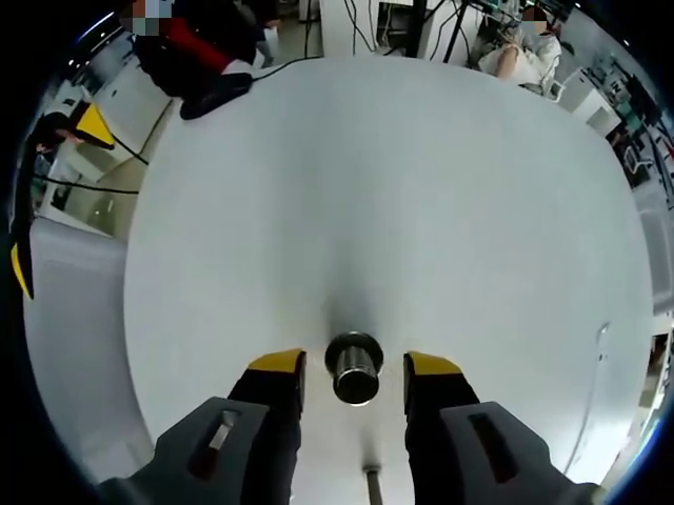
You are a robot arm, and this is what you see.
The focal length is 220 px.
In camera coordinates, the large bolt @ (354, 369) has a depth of 8 cm.
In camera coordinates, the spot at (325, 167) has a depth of 18 cm.
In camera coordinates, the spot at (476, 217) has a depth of 17 cm.
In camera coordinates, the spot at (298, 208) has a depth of 17 cm.
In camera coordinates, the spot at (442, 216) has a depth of 17 cm.
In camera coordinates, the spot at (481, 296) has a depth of 15 cm.
